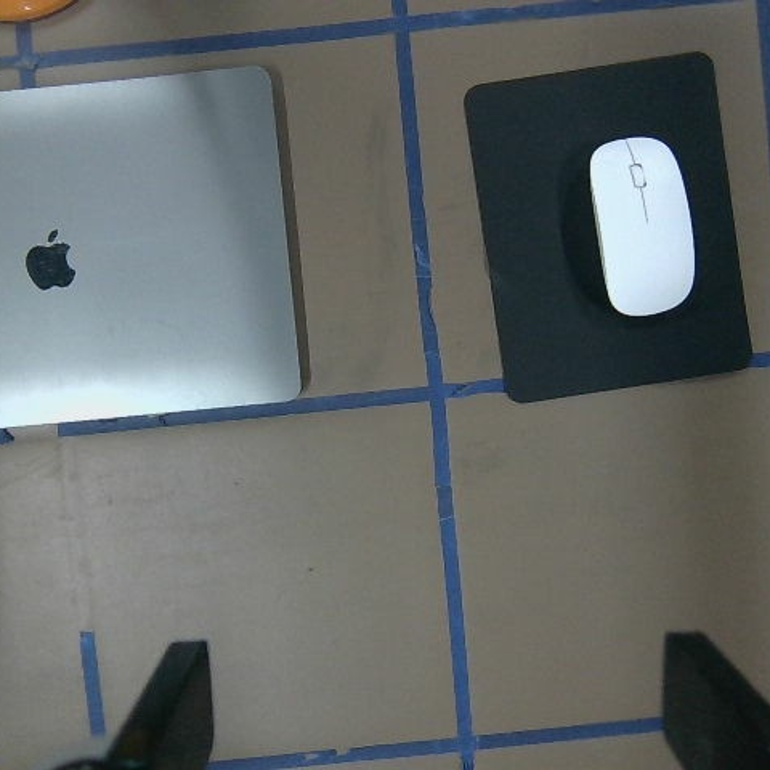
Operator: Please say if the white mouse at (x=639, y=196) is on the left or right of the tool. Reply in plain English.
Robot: Confirmed: right.
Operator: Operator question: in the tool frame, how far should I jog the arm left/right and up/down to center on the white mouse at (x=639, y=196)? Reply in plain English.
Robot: You'd move 5.7 inches to the right and 5.6 inches up.
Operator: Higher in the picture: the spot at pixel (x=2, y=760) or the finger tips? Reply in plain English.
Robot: The finger tips are higher in the picture.
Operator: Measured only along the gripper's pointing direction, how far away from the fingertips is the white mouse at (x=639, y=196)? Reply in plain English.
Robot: 12.3 inches in the pointing direction.
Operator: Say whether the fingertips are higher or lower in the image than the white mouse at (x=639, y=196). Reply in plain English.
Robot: The fingertips are lower in the image.
